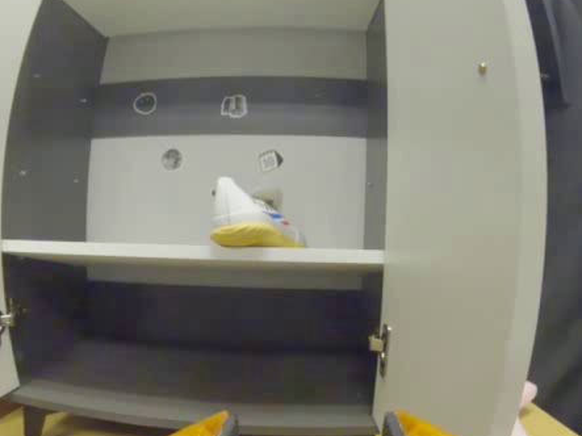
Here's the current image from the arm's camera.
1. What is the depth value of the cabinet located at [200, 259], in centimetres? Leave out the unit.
42.1
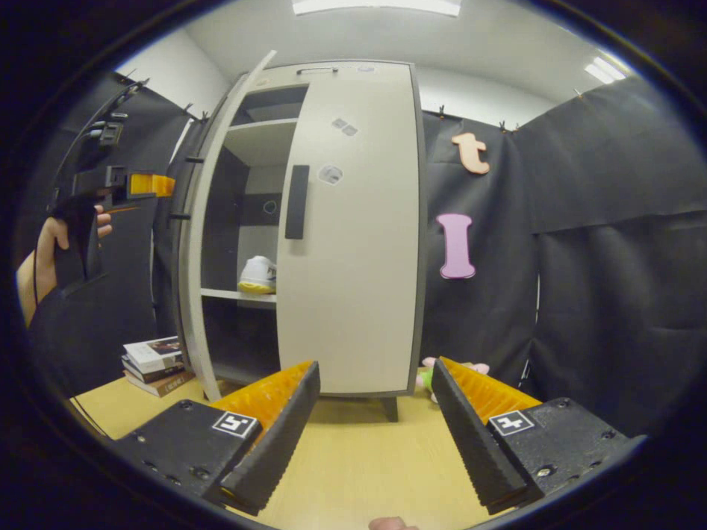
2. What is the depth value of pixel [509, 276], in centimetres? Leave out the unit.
91.9
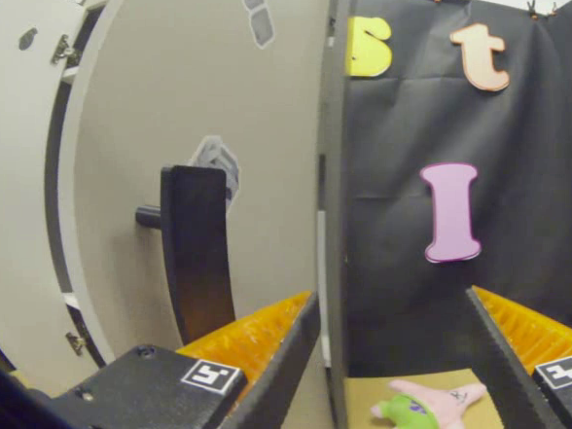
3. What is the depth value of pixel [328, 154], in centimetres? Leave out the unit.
30.0
